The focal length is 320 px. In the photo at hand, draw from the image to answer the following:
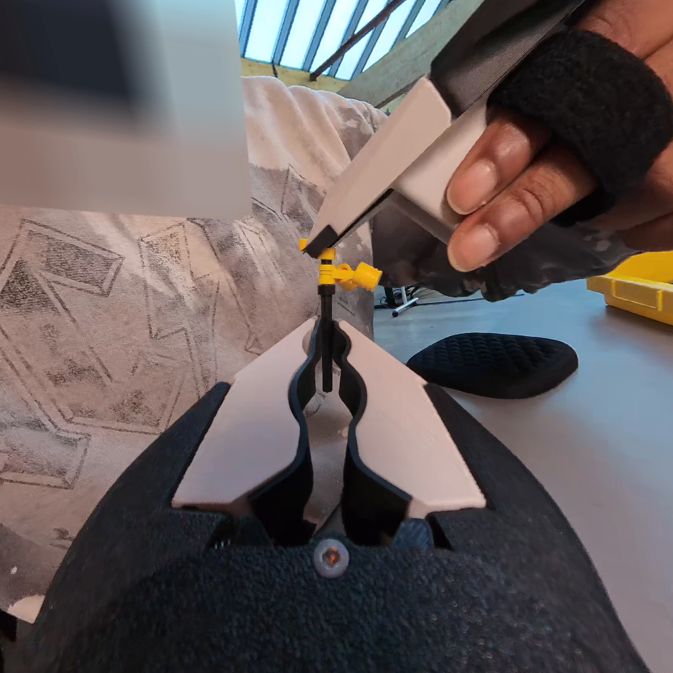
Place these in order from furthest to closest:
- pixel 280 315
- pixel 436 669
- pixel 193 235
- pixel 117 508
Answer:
1. pixel 280 315
2. pixel 193 235
3. pixel 117 508
4. pixel 436 669

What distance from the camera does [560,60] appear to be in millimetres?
87

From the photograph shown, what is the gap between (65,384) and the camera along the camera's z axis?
154mm

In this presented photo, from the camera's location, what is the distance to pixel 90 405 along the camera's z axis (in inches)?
6.23

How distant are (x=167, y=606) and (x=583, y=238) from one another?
0.918 ft

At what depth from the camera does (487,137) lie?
0.10m

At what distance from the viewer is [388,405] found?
87 millimetres

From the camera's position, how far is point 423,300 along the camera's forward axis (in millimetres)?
1042

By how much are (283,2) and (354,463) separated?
20.958 feet

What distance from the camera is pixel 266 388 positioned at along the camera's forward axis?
0.09 meters

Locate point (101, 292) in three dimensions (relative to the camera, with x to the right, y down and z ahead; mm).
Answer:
(-125, -23, 169)

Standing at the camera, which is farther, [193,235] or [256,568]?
[193,235]

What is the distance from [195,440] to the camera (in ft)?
0.25

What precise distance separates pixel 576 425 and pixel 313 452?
214 mm

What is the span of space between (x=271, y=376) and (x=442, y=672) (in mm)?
74

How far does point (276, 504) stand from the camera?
0.07 meters

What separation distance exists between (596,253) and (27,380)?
0.34m

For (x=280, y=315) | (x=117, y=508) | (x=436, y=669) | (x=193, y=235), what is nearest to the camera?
(x=436, y=669)

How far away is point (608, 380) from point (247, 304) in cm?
33.6

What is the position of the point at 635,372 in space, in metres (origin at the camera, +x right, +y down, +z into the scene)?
(0.280, 0.036, 0.306)

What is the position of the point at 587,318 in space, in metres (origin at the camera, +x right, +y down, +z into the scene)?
(0.346, -0.023, 0.454)

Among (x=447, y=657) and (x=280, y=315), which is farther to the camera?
(x=280, y=315)
